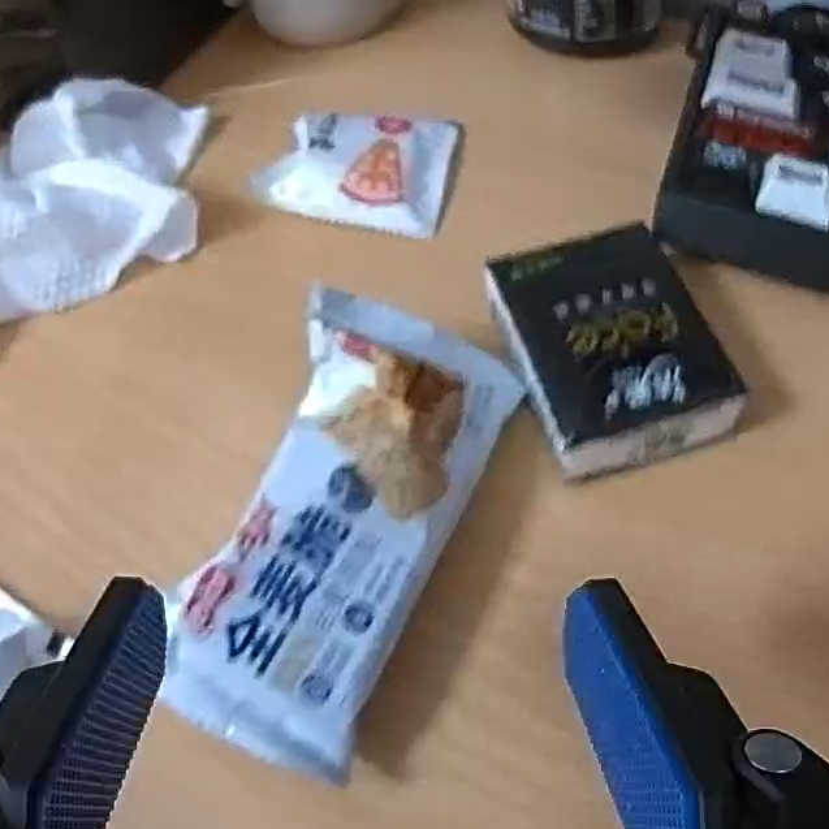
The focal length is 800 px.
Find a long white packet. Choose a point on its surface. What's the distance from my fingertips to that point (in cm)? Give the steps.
Where the fingertips would meet: pixel (366, 608), depth ≈ 12.9 cm
Long white packet: pixel (281, 635), depth ≈ 15.5 cm
Ahead = object depth - fingertip depth = 15.5 - 12.9 = 2.6 cm
Right of the fingertips ≈ -1.7 cm
Down from the fingertips ≈ 1.3 cm
Distance = sqrt(ahead^2 + right^2 + down^2) = sqrt(2.6^2 + (-1.7)^2 + 1.3^2) = 3.4 cm
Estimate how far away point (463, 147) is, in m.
0.268
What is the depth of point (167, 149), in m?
0.294
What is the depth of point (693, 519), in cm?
17.7
